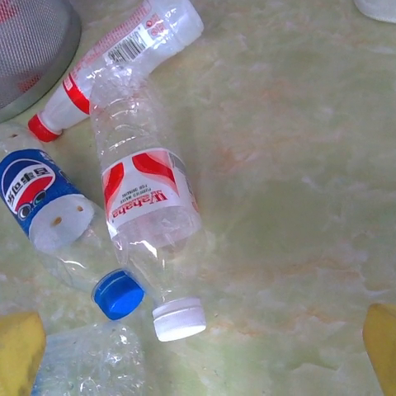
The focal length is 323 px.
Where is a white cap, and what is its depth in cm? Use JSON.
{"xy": [179, 319], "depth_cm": 18.9}
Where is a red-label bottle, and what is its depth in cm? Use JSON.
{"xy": [147, 207], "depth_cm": 20.6}
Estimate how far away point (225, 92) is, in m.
0.299
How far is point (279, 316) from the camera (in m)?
0.214
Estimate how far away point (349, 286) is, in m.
0.206
